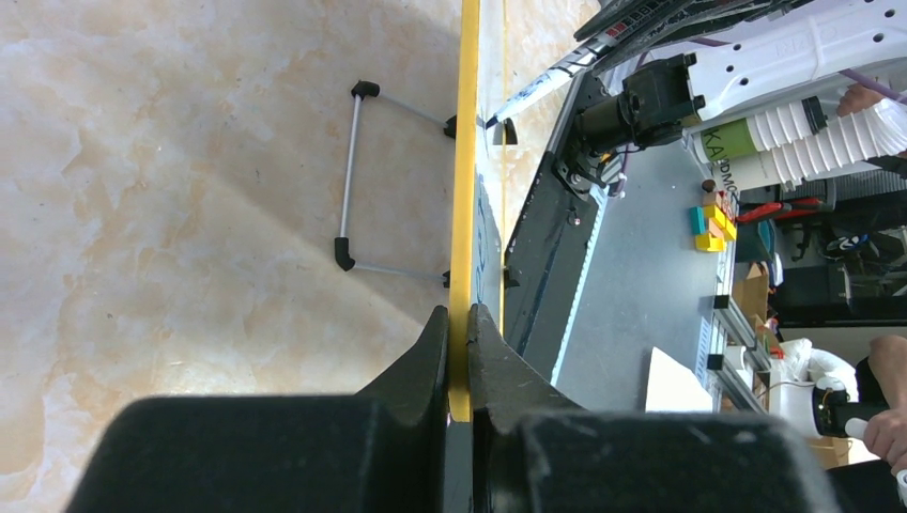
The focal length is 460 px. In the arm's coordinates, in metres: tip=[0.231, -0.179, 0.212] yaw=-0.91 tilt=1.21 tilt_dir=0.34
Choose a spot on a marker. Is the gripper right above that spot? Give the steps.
Marker: pixel (602, 42)
Spot straight below the gripper: (258, 338)
Gap right in the image ≈ 0.063 m
Gap up in the image ≈ 0.123 m
Image right, in the arm's axes = (cos(yaw), sin(yaw)) = (cos(-0.91), sin(-0.91)) = (0.614, -0.790)
Image up, in the arm's axes = (-sin(yaw), cos(yaw)) = (0.790, 0.614)
Move = gap right · image right + gap up · image up = 0.063 · (0.614, -0.790) + 0.123 · (0.790, 0.614) = (0.136, 0.026) m
New position = tip + move = (0.231, -0.179) + (0.136, 0.026) = (0.367, -0.153) m
Distance to move = √(0.136² + 0.026²) = 0.138 m
Lined up (within 0.02 m)? 0.138 ≥ 0.02, so no
